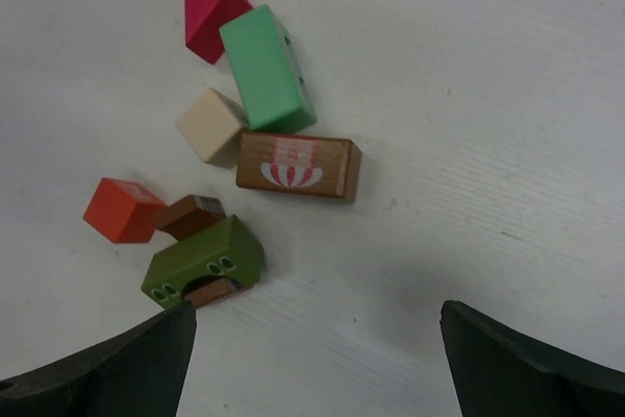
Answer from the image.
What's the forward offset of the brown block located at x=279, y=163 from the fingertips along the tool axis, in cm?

8.5 cm

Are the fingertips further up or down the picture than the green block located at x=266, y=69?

Down

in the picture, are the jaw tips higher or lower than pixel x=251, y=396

Higher

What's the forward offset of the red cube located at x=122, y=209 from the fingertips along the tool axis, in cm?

8.6 cm

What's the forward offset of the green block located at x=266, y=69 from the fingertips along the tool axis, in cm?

12.1 cm

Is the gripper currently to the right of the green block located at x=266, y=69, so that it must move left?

Yes

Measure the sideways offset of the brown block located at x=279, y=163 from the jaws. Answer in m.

Left 0.021 m

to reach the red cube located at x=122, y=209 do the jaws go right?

No

